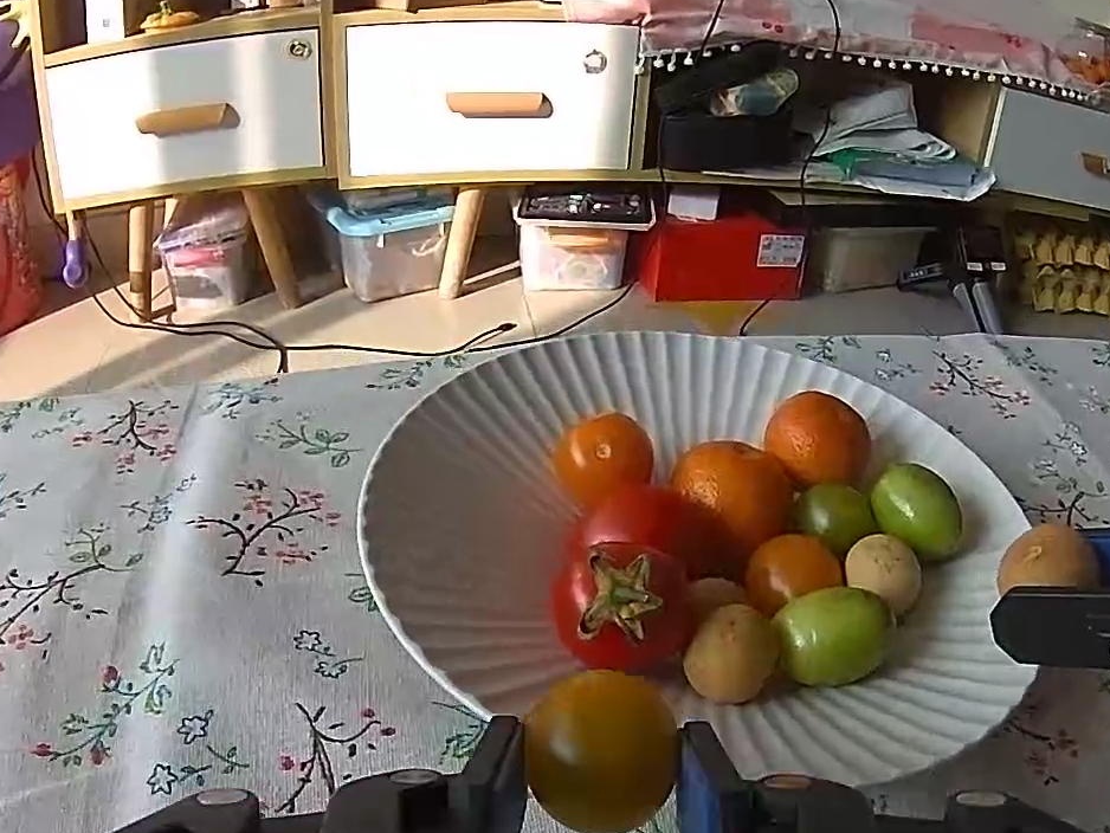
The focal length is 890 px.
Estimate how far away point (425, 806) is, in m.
0.101
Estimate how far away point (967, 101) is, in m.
1.092
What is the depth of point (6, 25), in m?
0.773
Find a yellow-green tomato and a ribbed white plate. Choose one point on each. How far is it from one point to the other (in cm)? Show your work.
Yellow-green tomato: at (832, 634), depth ≈ 22.2 cm
Ribbed white plate: at (470, 516), depth ≈ 26.4 cm
Difference in the image plane ≈ 10.4 cm
Depth difference = 26.4 - 22.2 = 4.2 cm
Distance = √(difference in the image plane² + depth difference²) = √(10.4² + 4.2²) = 11.2 cm
